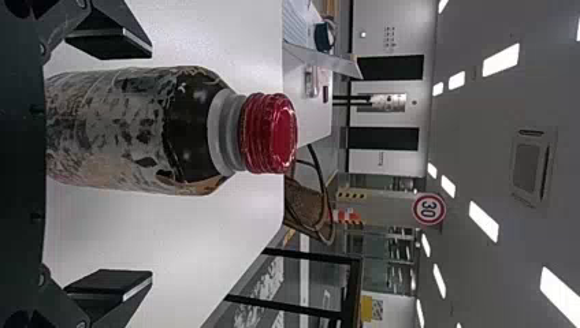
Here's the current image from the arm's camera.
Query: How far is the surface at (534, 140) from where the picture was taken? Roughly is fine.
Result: 3.2 m
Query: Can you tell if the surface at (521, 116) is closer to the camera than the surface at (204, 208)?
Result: no
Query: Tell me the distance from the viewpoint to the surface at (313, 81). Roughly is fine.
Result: 1.2 m
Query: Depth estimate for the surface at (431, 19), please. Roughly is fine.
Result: 7.9 m
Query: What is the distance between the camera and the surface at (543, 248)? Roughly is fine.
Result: 3.0 m
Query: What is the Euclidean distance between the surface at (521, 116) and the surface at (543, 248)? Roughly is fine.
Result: 1.5 m
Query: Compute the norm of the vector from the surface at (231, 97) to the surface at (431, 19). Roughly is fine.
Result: 9.4 m
